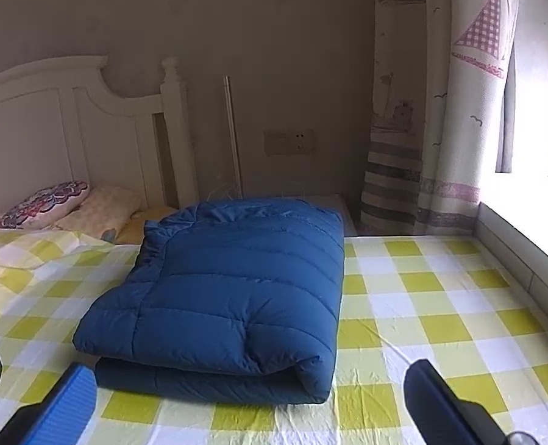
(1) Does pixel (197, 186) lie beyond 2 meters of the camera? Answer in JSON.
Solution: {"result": false}
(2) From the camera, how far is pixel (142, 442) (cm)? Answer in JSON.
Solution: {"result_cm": 27.2}
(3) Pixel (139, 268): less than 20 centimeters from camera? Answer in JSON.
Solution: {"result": false}
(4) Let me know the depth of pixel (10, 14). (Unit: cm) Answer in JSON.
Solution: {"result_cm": 115.7}
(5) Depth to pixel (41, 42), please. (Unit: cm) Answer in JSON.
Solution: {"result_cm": 120.1}
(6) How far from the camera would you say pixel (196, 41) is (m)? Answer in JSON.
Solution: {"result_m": 1.197}
